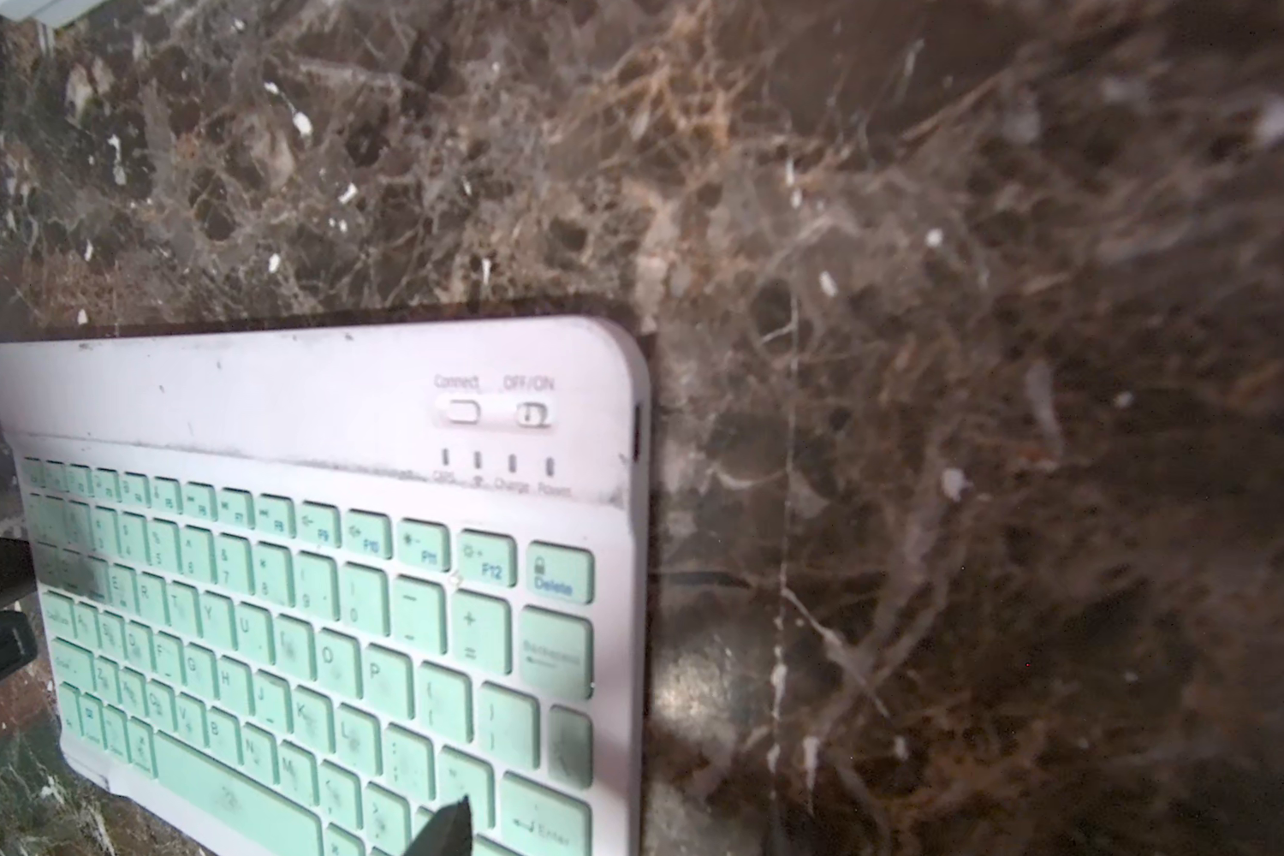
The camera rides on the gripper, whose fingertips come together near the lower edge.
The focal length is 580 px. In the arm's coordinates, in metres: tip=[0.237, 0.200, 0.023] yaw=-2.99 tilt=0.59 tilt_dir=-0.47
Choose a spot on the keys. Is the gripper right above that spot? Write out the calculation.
Keys: pixel (331, 614)
Going straight down, the gripper lands at: (636, 803)
Error right in the image ≈ -0.076 m
Error up in the image ≈ 0.021 m
Image right, in the arm's axes = (cos(yaw), sin(yaw)) = (cos(-2.99), sin(-2.99)) = (-0.989, -0.151)
Image up, in the arm's axes = (-sin(yaw), cos(yaw)) = (0.151, -0.989)
Move = error right × image right + error up × image up = -0.076 × (-0.989, -0.151) + 0.021 × (0.151, -0.989) = (0.078, -0.009) m
New position = tip + move = (0.237, 0.200) + (0.078, -0.009) = (0.315, 0.191) m
Distance to move = √(0.078² + (-0.009)²) = 0.079 m
Lined up (within 0.02 m)? 0.079 ≥ 0.02, so no
